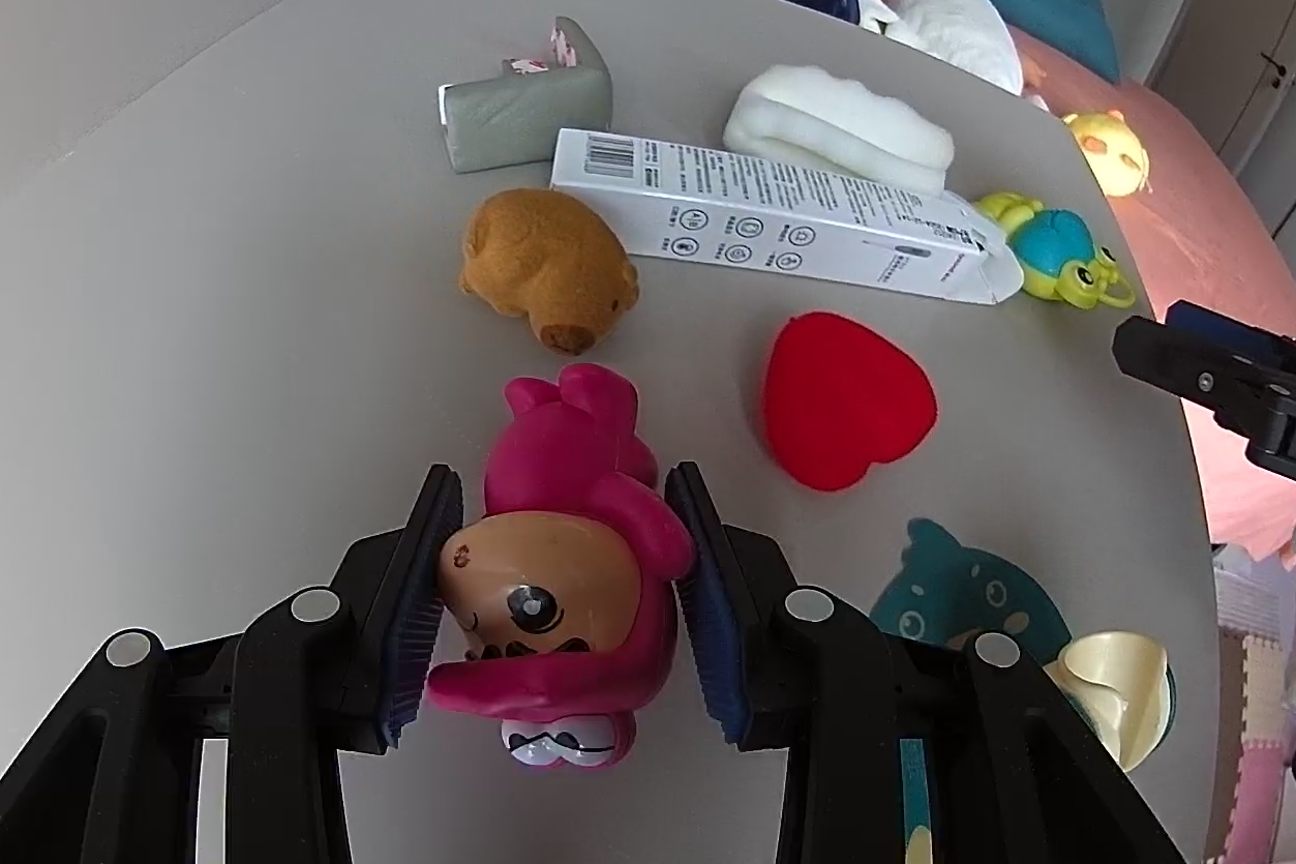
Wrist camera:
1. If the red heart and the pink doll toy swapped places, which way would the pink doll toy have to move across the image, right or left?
right
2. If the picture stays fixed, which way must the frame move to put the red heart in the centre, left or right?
right
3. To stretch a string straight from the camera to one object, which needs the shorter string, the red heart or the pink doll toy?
the pink doll toy
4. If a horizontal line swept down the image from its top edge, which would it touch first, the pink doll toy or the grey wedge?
the grey wedge
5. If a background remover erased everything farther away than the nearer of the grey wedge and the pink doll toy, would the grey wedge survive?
no
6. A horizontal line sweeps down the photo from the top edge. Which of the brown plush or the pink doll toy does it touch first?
the brown plush
